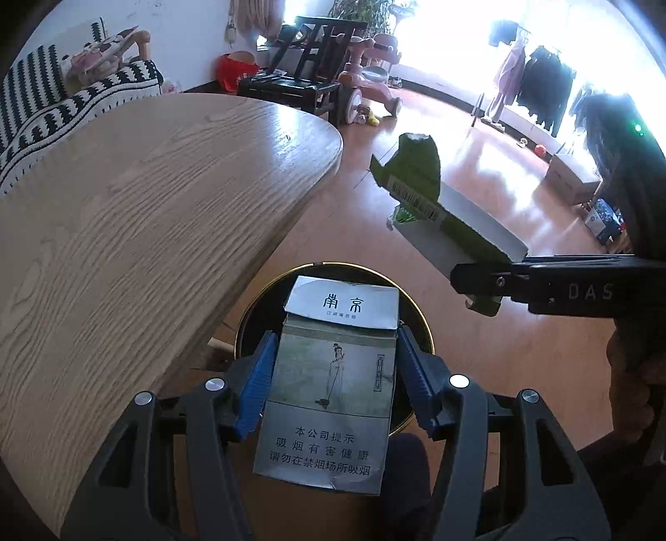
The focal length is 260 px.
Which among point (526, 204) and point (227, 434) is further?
point (526, 204)

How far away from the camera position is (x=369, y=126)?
135.0 cm

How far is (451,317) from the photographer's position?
2.144 ft

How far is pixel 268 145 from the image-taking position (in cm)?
18.5

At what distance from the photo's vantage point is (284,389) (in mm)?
101

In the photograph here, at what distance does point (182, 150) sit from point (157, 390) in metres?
0.189

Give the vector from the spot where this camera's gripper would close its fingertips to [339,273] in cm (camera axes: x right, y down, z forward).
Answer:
(0.7, -3.0, 23.2)

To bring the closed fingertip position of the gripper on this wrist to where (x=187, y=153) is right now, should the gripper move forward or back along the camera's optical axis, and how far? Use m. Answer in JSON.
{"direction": "forward", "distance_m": 0.039}

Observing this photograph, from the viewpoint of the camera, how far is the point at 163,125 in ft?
0.672

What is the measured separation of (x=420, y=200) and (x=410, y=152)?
0.029m

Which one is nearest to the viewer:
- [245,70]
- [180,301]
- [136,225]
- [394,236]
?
[180,301]

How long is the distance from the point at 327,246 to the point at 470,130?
2065mm

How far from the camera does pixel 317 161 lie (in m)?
0.178

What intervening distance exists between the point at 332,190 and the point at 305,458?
0.888 meters

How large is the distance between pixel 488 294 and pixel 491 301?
2.1 cm

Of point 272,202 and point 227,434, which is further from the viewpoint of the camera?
point 272,202

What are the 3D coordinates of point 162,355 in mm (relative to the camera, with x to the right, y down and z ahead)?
(-70, 35, 83)

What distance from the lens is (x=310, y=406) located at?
97mm

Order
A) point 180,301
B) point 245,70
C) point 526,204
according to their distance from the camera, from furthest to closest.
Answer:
point 245,70, point 526,204, point 180,301

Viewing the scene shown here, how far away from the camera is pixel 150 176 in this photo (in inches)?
5.81

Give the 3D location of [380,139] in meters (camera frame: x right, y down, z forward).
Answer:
(0.248, -0.703, 1.243)

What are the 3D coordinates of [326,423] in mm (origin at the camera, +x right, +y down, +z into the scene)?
(-4, 64, 92)

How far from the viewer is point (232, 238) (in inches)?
4.84

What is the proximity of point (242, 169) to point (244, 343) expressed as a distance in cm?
20.7

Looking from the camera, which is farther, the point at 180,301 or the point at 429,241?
the point at 429,241

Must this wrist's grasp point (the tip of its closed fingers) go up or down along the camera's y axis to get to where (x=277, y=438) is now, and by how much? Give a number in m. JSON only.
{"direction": "down", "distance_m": 0.036}

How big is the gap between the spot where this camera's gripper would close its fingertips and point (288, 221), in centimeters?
6.7
